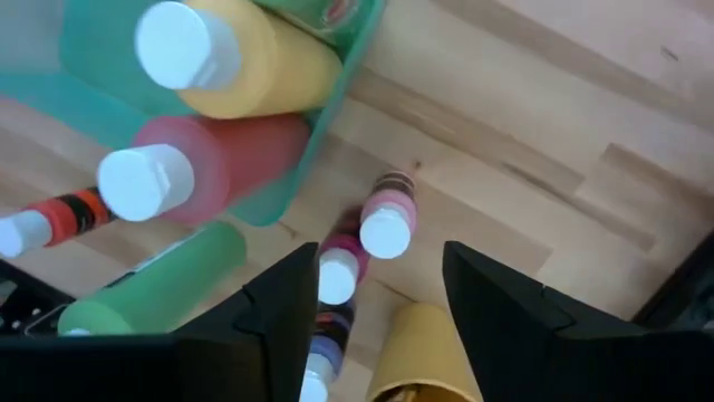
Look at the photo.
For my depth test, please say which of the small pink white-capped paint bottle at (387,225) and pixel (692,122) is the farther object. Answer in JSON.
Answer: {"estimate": "pixel (692,122)"}
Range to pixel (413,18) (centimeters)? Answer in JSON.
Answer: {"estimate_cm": 25.1}
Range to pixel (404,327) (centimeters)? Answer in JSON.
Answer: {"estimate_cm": 27.8}
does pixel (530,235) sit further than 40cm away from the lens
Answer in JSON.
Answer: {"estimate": false}
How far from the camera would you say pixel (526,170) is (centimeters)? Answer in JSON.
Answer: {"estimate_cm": 26.6}
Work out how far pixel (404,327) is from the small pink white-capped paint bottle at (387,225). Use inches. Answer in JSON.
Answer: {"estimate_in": 4.9}
